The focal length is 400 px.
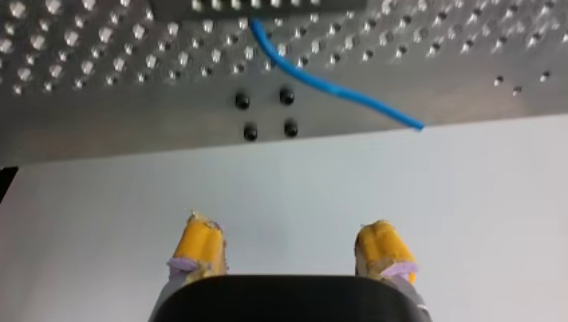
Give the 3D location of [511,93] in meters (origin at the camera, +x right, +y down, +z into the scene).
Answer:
(0.152, -0.053, 0.273)

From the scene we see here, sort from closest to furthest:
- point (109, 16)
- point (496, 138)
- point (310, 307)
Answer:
1. point (310, 307)
2. point (109, 16)
3. point (496, 138)

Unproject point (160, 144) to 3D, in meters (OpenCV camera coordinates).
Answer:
(-0.092, -0.021, 0.297)

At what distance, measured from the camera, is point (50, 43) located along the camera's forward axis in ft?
0.765

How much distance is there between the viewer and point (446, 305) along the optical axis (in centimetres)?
43.6

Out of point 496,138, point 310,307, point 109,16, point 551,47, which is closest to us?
point 310,307

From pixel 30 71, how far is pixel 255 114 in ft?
0.460

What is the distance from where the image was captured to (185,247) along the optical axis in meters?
0.117

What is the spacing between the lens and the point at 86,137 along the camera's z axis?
290 mm

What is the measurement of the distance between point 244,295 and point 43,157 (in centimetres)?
28.6

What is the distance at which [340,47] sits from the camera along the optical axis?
24.2cm

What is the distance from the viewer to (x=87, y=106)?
10.58 inches

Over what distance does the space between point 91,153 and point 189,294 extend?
0.258 meters

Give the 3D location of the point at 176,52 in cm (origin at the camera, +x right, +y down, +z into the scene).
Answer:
(-6.5, -7.1, 24.1)

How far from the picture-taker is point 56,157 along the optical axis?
305 millimetres

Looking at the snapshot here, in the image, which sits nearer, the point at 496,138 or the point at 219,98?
the point at 219,98

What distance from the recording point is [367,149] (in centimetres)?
49.2

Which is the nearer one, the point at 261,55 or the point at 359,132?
the point at 261,55

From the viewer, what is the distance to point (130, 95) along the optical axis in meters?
0.264

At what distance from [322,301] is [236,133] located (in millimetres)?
224

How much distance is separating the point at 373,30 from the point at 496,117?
12.1 centimetres

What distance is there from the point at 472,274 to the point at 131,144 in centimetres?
37.3

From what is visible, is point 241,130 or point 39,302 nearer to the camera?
point 241,130
